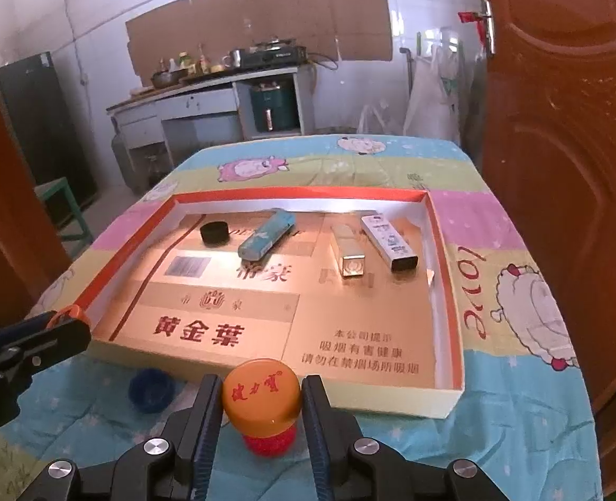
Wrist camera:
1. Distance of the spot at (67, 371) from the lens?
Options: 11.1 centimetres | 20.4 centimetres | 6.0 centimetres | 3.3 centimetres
20.4 centimetres
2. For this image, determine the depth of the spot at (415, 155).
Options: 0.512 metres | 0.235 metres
0.512 metres
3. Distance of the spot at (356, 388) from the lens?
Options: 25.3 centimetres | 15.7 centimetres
15.7 centimetres
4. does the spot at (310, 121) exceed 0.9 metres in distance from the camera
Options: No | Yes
Yes
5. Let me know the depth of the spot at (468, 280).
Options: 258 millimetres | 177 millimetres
258 millimetres
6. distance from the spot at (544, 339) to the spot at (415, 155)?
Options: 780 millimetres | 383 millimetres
383 millimetres
